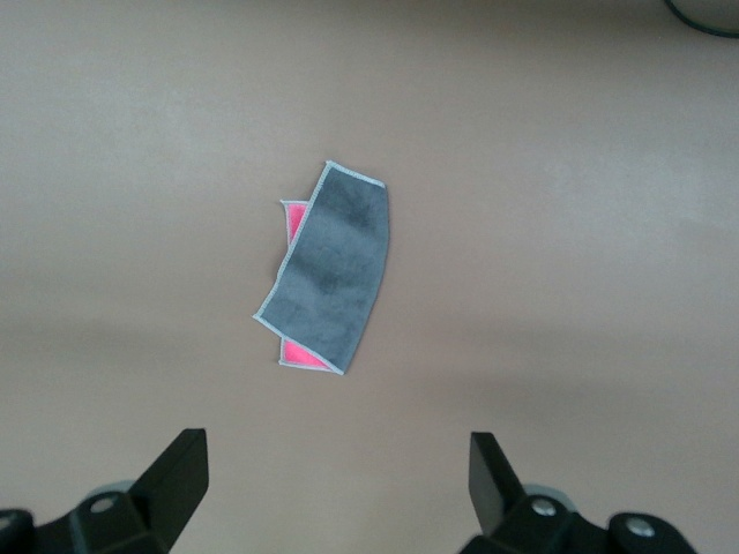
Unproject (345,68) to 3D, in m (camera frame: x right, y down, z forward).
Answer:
(-0.032, -0.255, 0.540)

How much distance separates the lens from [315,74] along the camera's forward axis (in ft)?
1.774

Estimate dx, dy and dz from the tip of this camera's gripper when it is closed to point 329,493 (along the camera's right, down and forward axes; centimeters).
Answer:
(-4.9, 23.9, 45.4)

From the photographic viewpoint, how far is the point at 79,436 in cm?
60.2

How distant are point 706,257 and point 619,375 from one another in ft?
0.621

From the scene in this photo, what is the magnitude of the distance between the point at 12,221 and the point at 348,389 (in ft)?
1.573

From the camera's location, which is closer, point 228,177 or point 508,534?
point 508,534

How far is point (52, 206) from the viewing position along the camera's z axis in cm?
55.8

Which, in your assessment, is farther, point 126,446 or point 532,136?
point 126,446

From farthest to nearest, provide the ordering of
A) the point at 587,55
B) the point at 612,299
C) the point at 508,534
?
the point at 612,299
the point at 587,55
the point at 508,534

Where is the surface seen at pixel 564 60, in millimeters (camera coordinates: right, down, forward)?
(234, -267, 541)

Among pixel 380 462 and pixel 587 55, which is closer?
pixel 587 55

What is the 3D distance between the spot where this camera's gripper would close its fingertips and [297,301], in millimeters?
423

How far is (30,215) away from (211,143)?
250mm

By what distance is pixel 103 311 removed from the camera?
22.75 inches

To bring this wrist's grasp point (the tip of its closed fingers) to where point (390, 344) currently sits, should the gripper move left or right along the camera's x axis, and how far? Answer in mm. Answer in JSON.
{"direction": "right", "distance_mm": 35}

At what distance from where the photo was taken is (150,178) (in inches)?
21.84

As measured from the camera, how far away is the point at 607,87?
546 mm

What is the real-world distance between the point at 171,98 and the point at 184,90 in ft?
0.061

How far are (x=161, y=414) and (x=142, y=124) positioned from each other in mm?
378

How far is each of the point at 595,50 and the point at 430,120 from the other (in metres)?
0.217

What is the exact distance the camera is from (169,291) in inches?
22.65

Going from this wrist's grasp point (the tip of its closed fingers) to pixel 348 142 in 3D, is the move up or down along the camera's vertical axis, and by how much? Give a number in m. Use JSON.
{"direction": "up", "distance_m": 0.229}

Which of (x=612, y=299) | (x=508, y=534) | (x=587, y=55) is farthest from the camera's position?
(x=612, y=299)

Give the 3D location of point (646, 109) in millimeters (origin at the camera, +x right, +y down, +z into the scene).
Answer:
(340, -211, 550)

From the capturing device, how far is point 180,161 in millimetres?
552

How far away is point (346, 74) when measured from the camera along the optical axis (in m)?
0.541
